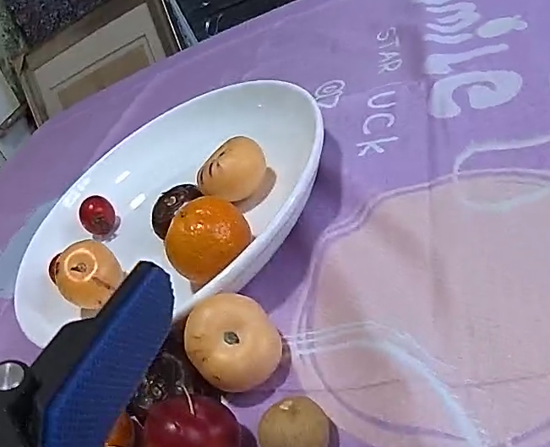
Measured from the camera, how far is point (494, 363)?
18.4 cm

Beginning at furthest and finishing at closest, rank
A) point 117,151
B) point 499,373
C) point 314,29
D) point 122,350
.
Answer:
point 314,29, point 117,151, point 499,373, point 122,350

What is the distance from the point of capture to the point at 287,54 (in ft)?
1.730

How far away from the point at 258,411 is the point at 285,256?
96mm

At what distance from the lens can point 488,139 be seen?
27.6cm

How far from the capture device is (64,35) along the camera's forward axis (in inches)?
59.22

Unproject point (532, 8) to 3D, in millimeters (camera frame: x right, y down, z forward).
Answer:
(206, -172, 356)

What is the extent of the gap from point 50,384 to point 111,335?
0.018m

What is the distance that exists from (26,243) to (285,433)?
420mm

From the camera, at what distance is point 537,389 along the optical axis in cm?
16.6

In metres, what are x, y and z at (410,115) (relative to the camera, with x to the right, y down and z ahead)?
(0.090, -0.072, 0.332)

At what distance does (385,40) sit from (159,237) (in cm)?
26.5

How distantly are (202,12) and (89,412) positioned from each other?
1.498 metres

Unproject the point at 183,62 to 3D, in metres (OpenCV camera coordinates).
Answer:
(-0.134, -0.221, 0.702)

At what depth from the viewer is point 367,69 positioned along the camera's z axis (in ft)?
1.357

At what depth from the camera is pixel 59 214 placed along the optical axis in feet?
1.384

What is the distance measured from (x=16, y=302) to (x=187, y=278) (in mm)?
147

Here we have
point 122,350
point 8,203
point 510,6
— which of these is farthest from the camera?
point 8,203

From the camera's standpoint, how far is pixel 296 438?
0.184m

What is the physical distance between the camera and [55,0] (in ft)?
5.022

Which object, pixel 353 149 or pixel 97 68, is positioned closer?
pixel 353 149

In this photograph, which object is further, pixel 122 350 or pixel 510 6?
pixel 510 6

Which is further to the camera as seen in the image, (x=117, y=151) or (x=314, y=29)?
(x=314, y=29)
